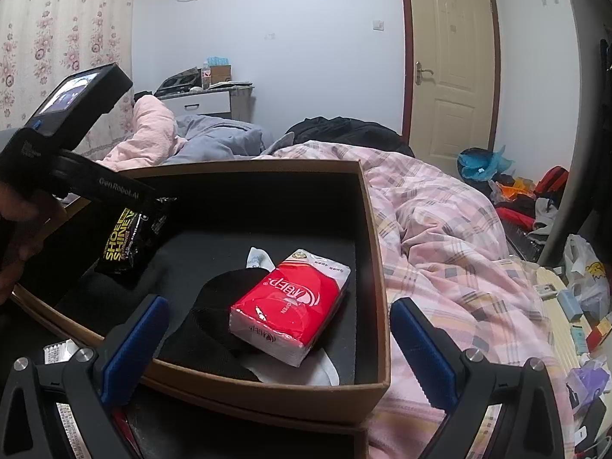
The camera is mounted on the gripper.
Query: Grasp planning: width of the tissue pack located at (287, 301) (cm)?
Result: 5.5 cm.
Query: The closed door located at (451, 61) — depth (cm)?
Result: 150.9 cm.
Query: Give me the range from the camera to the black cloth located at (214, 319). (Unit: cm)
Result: 17.9 cm.
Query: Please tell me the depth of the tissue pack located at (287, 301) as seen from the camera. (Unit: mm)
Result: 171 mm.
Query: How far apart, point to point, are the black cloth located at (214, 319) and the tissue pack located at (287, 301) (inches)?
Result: 2.2 in.
